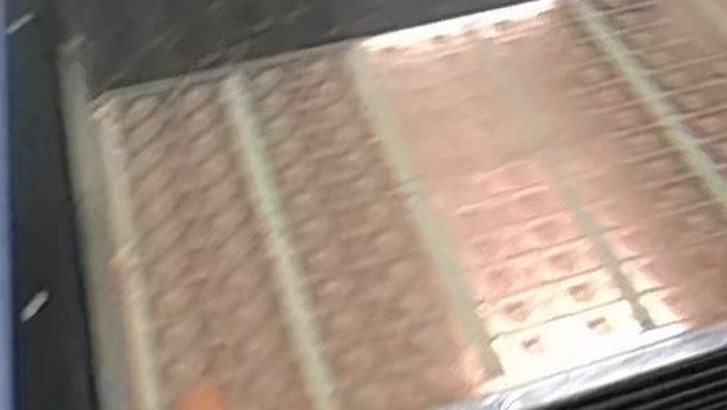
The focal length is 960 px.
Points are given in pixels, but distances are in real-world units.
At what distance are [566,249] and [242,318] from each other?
0.182m

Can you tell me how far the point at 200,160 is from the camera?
602 mm

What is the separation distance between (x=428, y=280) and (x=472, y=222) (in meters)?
0.053

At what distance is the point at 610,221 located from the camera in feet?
1.797

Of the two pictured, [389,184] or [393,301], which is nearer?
[393,301]

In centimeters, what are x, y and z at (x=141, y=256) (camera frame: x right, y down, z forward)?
(-12.4, 2.9, 55.3)

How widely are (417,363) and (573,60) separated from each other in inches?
10.31

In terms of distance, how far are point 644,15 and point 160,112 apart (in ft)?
1.106

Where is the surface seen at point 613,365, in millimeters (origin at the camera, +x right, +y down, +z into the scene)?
(125, 80, 471)

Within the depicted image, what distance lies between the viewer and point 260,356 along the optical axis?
19.53 inches

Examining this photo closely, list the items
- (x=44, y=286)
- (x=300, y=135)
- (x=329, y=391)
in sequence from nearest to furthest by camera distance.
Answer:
1. (x=329, y=391)
2. (x=44, y=286)
3. (x=300, y=135)

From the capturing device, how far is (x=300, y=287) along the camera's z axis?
0.526m

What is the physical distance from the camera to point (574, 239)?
0.535 metres

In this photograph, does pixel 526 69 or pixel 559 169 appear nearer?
pixel 559 169

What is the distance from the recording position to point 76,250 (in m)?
0.568

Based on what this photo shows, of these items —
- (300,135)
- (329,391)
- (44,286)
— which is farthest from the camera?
(300,135)

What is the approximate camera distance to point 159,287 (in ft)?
1.755

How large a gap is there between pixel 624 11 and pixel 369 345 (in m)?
0.326

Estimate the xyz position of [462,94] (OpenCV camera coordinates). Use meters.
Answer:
(0.065, -0.072, 0.627)

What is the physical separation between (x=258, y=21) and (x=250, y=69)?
55 mm

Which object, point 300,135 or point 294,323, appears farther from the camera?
point 300,135

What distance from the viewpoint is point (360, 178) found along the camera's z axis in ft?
1.903

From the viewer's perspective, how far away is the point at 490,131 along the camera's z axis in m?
0.604
